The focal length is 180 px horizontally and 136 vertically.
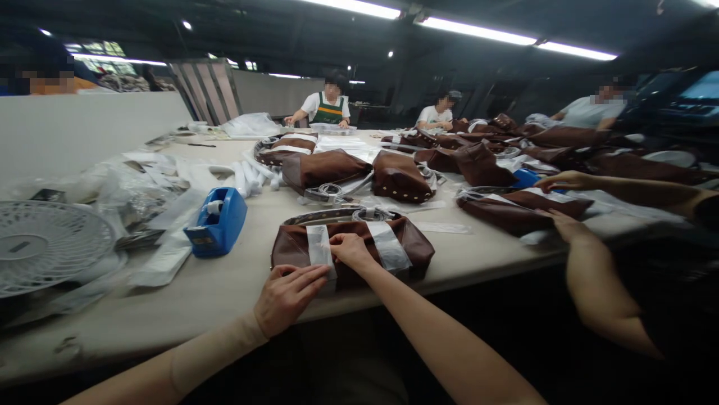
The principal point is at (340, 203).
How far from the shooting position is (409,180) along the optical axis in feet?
1.950

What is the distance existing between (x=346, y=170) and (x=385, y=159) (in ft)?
0.565

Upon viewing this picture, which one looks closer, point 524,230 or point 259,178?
point 524,230

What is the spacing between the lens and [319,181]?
1.963 ft

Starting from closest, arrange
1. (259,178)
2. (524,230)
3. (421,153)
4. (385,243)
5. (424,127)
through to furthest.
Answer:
1. (385,243)
2. (524,230)
3. (259,178)
4. (421,153)
5. (424,127)

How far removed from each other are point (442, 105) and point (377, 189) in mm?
2207

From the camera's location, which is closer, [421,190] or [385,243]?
[385,243]

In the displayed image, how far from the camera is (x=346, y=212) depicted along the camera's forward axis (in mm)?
530

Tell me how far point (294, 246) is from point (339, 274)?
0.113 metres

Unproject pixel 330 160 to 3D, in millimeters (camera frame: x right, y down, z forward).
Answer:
(-35, -203, 647)

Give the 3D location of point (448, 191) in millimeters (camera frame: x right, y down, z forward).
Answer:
(457, -62, 761)

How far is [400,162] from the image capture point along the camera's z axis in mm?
681

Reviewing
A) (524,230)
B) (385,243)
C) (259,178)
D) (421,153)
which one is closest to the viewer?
(385,243)

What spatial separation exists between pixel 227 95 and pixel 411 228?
2187 millimetres

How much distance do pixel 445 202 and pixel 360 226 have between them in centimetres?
44.1

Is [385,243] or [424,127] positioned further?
[424,127]

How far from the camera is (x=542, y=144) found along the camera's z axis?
1.104 metres

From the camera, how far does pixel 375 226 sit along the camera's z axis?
423mm

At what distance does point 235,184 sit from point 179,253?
319 millimetres

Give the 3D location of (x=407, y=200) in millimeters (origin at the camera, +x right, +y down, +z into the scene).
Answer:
(237, -10, 632)

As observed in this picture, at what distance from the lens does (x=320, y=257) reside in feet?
1.150

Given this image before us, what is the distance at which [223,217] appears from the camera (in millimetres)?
416

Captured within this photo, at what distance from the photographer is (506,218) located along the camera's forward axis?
0.510 meters
